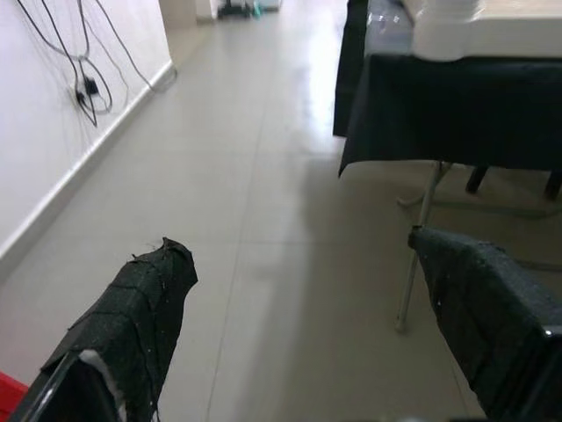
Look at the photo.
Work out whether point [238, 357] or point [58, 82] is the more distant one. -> Point [58, 82] lies farther out.
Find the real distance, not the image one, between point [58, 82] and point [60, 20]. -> About 0.21 m, straight-line.
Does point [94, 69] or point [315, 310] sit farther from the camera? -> My answer is point [94, 69].
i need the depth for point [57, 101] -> Maybe 1.22 m.
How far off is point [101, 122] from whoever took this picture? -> Somewhere near 1.48 m.
